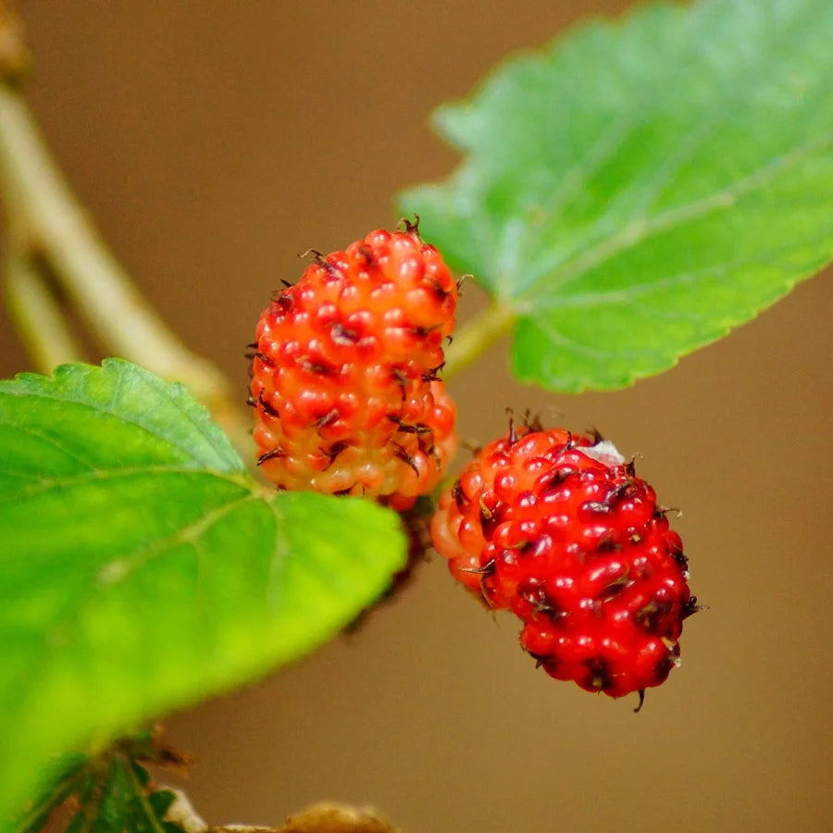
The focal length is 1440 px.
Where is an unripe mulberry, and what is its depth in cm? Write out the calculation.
Pixel: (357, 374)
Edge pixels: (335, 491), (385, 232)
Apparent span = sqrt((385 - 335)**2 + (491 - 232)**2) = 264 px
Actual span ~ 1.6 cm
Depth = focal length * actual span / apparent span = 1440 * 1.6 / 264 = 8.7 cm
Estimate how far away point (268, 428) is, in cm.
8.9
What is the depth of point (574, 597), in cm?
8.5
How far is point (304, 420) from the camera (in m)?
0.087
